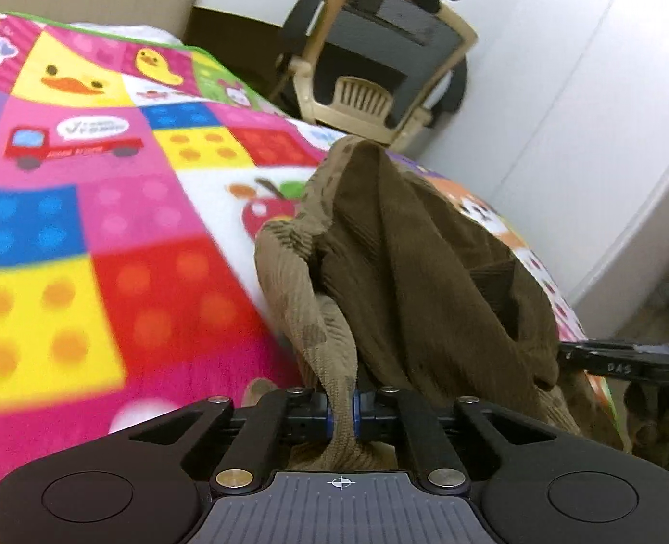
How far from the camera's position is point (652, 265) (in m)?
0.675

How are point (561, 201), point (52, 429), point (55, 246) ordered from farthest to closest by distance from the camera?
point (561, 201), point (55, 246), point (52, 429)

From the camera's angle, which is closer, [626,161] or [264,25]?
[626,161]

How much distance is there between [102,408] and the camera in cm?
13.4

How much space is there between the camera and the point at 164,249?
0.225 m

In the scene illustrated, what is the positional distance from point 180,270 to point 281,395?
0.488 feet

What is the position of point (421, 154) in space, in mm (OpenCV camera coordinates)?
(308, -427, 1236)

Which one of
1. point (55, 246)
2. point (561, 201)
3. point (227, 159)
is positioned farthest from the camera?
point (561, 201)

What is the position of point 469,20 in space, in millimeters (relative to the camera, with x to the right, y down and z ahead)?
(484, -935, 1031)

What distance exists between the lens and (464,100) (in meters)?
1.051

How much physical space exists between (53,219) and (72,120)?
193 millimetres

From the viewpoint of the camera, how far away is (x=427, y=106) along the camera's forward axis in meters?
1.123

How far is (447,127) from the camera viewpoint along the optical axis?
1.122m

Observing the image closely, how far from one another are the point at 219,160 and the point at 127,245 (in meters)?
0.160

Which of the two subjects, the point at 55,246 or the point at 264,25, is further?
the point at 264,25

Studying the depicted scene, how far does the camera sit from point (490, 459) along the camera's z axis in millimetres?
65

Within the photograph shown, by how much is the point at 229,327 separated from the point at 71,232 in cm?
13.4

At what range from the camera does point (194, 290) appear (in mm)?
211

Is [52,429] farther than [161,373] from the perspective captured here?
No

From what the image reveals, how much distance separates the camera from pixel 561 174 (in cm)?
71.8

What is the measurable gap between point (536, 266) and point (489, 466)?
0.549 metres

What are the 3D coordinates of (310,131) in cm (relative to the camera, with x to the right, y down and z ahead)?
(-3.6, -20.7, 50.5)

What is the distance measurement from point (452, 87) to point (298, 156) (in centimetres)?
87.7
